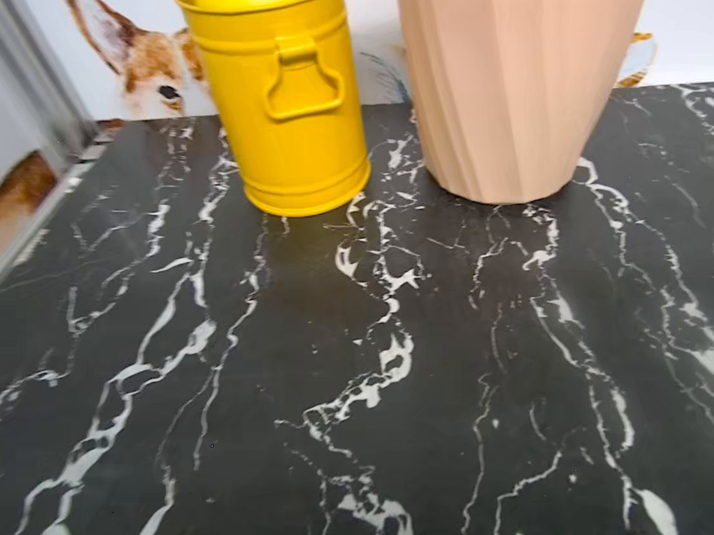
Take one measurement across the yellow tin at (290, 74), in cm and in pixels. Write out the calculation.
Actual size ≈ 8.2 cm
Endpoints: (215, 102), (352, 53)
Apparent size = √((352 - 215)² + (102 - 53)²) = 145 px
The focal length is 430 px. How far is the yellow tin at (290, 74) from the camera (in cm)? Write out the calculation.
Distance = focal length × actual size / apparent size = 430 × 8.2 / 145 = 24.3 cm
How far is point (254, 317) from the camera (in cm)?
23.3
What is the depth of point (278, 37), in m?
0.220
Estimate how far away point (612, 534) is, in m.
0.159
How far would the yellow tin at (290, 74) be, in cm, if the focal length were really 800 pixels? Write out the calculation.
Distance = focal length × actual size / apparent size = 800 × 8.2 / 145 = 45.2 cm
